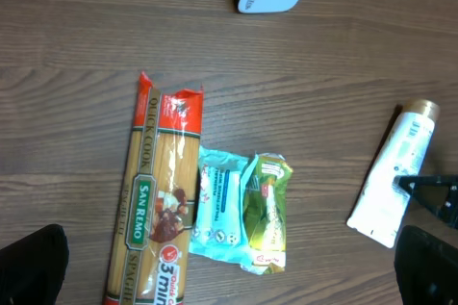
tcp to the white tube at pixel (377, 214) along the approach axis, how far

10.7 in or so.

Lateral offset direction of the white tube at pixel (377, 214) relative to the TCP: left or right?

For the white tube at pixel (377, 214), it's right.

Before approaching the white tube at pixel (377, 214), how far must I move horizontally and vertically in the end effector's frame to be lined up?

The gripper should go 8.3 in to the right and 8.8 in down.

